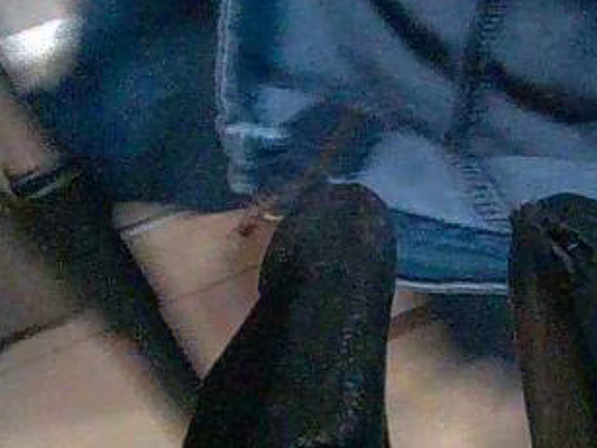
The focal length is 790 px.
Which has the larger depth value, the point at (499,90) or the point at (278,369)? point at (499,90)
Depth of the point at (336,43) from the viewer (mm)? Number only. 264
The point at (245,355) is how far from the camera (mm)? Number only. 72
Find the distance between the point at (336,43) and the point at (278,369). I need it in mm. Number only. 210
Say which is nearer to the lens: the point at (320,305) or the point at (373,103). point at (320,305)
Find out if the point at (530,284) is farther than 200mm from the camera No
